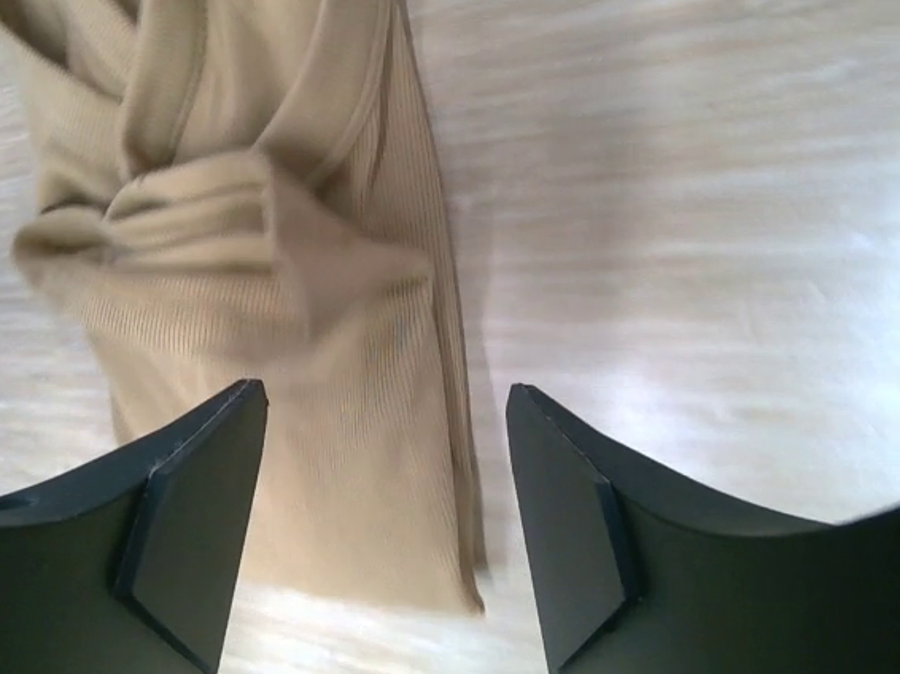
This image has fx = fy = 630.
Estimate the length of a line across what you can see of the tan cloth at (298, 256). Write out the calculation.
True span ≈ 12.7 cm
Edges: (61, 309), (446, 224)
Apparent span = √((446 − 61)² + (309 − 224)²) = 394 px
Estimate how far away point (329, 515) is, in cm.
22.2
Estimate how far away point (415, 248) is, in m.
0.191
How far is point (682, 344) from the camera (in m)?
0.178
